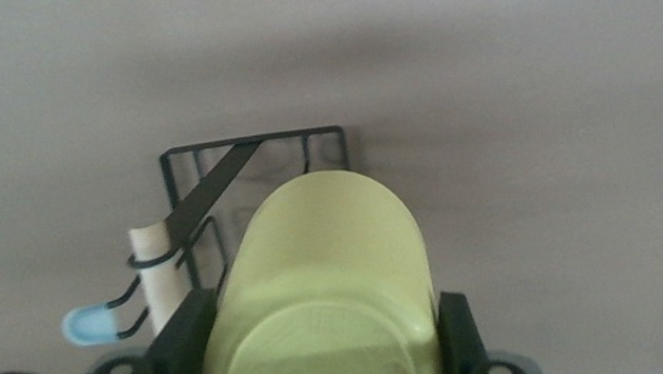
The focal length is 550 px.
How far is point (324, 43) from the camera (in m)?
0.372
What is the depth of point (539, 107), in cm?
37.6
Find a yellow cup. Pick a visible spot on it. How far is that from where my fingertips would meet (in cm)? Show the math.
Where the fingertips would meet: pixel (330, 317), depth ≈ 16.4 cm
Yellow cup: pixel (324, 350), depth ≈ 12.4 cm
Forward = object depth - fingertip depth = 12.4 - 16.4 = -4.0 cm
Right of the fingertips ≈ 0.1 cm
Down from the fingertips ≈ -0.7 cm
Total distance = sqrt(forward^2 + right^2 + down^2) = sqrt((-4.0)^2 + 0.1^2 + (-0.7)^2) = 4.1 cm
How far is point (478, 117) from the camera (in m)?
0.379
